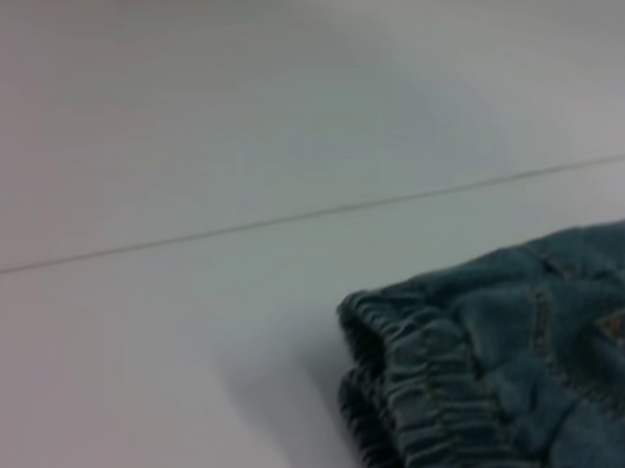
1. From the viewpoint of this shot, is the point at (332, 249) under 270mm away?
no
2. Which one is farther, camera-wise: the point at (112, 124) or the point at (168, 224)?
the point at (112, 124)
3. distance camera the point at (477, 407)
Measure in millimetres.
252mm
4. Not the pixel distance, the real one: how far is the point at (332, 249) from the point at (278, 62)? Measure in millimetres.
335mm
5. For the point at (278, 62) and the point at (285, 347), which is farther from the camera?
the point at (278, 62)
